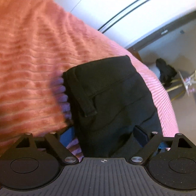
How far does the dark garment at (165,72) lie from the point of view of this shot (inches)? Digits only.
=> 74.4
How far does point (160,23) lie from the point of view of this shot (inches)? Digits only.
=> 42.0
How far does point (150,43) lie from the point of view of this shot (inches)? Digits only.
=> 100.8
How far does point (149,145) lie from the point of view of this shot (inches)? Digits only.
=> 2.9
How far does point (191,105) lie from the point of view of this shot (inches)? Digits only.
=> 66.6
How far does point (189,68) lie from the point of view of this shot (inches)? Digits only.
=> 70.3
